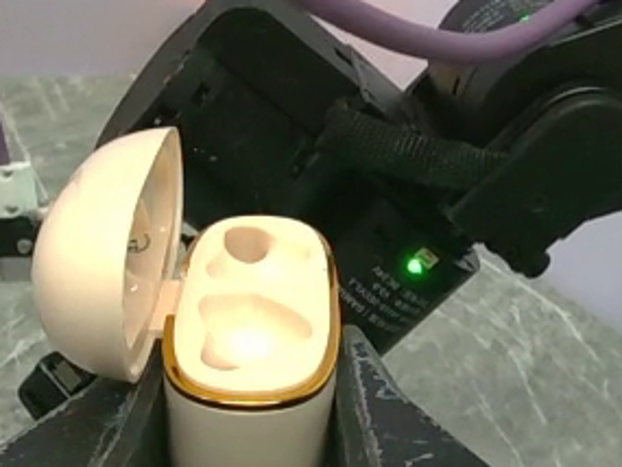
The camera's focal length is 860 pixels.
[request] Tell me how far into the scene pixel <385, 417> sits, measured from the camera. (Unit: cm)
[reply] That's 10.1 cm.
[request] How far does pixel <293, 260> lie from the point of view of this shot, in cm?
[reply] Looks like 12.6 cm.
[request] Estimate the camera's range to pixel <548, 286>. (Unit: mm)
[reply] Depth: 795 mm.
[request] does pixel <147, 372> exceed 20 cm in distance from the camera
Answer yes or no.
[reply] No
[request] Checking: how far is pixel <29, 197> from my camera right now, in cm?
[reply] 31.1 cm or so.
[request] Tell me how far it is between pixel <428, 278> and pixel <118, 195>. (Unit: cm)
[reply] About 16.9 cm, straight-line.
